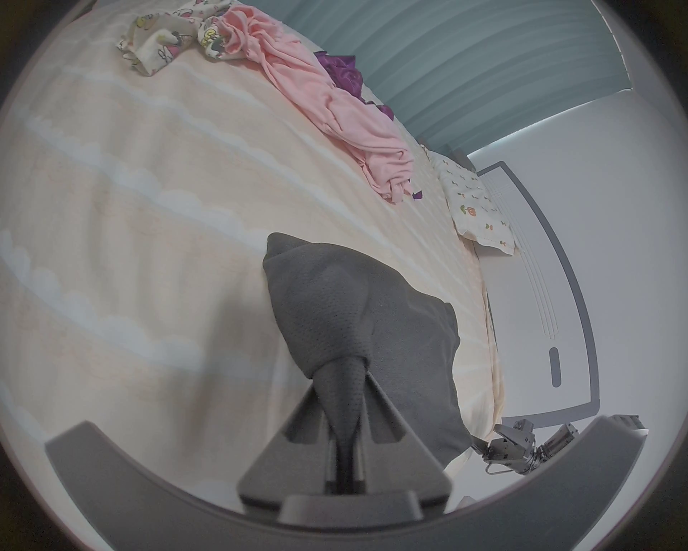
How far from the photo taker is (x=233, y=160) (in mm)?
114

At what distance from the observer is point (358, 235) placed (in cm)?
19.5

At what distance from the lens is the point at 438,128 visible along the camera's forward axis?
109.7 centimetres

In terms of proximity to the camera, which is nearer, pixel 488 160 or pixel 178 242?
pixel 178 242

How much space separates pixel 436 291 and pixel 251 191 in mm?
322

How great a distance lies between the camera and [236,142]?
0.119 meters

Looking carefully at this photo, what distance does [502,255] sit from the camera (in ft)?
2.468

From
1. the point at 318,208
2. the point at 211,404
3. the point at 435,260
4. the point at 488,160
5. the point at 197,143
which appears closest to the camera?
the point at 211,404

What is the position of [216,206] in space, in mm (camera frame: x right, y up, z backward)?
(-80, 44, -100)

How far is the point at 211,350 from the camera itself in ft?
0.263

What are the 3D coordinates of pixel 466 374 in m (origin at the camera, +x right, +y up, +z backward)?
(0.276, -0.221, -0.340)

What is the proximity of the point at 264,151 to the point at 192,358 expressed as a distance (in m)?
0.164

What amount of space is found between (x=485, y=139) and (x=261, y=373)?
1899 millimetres

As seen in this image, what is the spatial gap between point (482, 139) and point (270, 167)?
1793 mm

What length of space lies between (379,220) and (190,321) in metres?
0.227

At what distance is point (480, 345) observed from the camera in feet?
1.651

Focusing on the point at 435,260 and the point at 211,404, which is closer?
the point at 211,404

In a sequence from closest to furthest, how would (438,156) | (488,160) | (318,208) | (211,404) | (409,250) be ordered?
(211,404)
(318,208)
(409,250)
(438,156)
(488,160)

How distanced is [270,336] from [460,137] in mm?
1811

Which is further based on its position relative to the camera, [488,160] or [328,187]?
[488,160]

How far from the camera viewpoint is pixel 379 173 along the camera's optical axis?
25.1cm

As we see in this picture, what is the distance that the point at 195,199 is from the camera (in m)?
0.091

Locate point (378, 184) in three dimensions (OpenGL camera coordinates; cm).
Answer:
(5.4, 13.8, -26.2)
